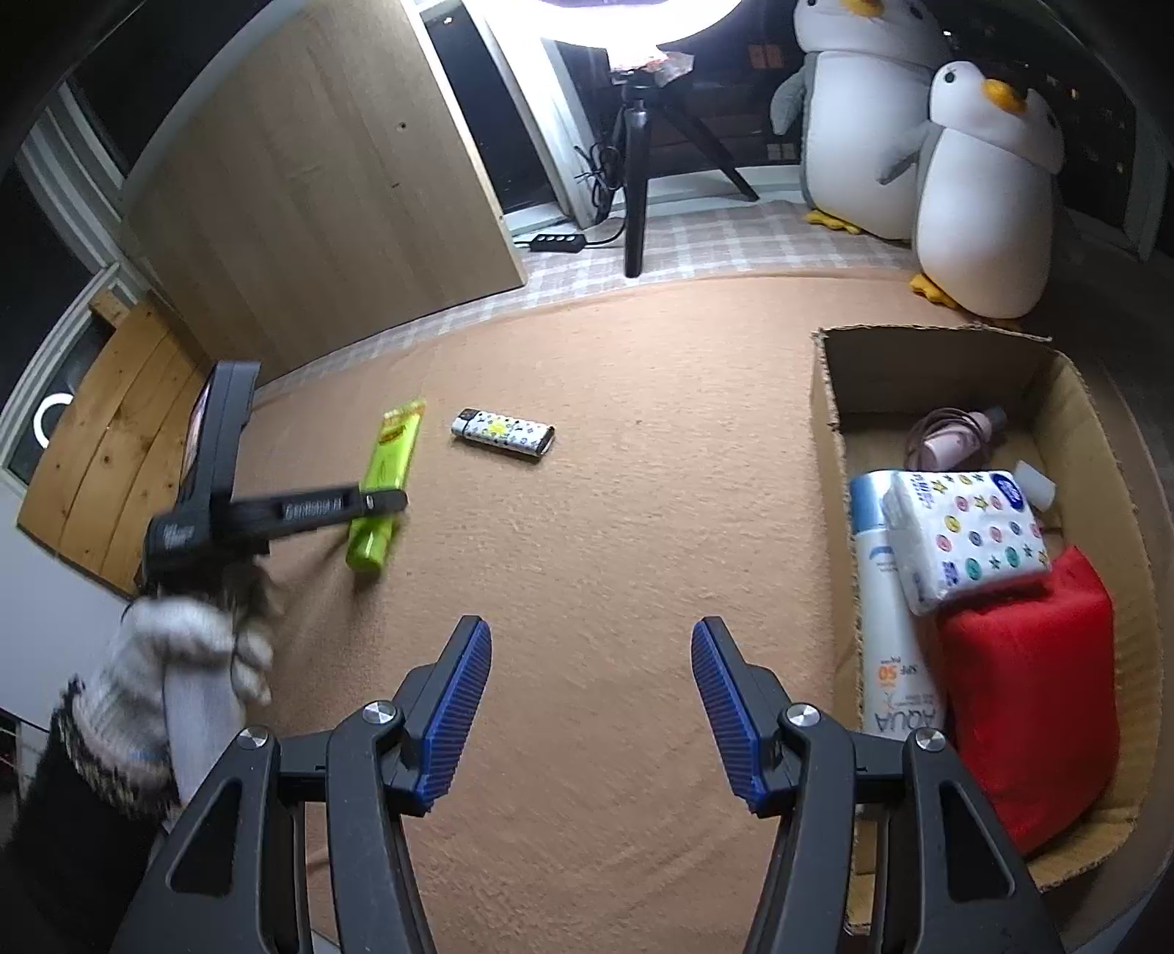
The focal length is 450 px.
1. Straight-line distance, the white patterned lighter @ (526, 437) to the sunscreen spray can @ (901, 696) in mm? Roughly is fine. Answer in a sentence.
It's about 255 millimetres.
